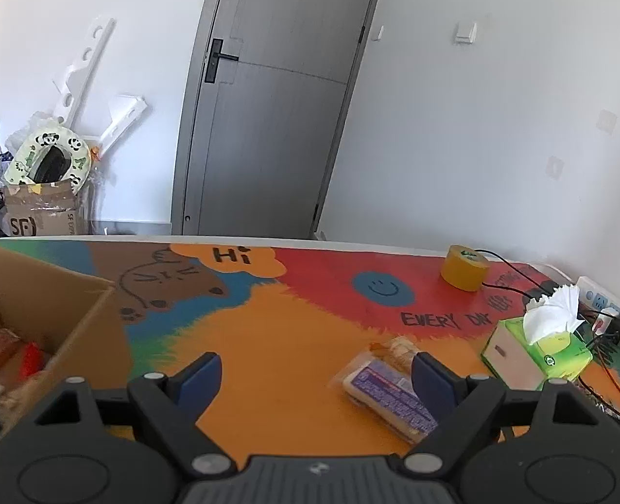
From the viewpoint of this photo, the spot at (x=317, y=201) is 2.130 metres away.
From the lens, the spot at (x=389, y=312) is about 0.459 metres away.
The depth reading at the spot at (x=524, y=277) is 0.695 metres.
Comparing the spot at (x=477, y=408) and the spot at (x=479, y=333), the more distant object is the spot at (x=479, y=333).
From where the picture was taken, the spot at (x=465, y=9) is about 1.021 metres away.
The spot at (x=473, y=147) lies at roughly 1.049 metres from the camera.
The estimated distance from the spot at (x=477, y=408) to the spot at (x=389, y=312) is 0.389 metres.
